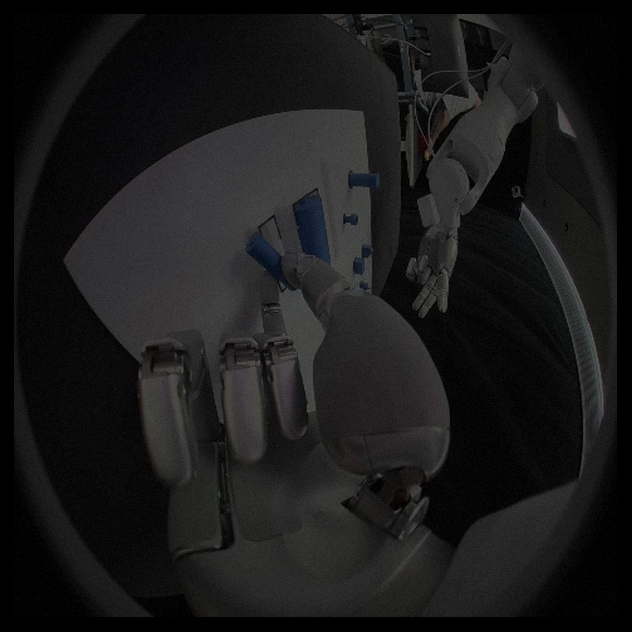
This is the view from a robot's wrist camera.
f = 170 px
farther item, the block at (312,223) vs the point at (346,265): point at (346,265)
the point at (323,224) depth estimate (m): 0.15
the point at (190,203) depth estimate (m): 0.08
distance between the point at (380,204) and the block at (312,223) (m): 0.34
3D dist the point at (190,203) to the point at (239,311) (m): 0.08
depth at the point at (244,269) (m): 0.13
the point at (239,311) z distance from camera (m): 0.14
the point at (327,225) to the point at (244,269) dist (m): 0.12
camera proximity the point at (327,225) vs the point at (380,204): point at (327,225)
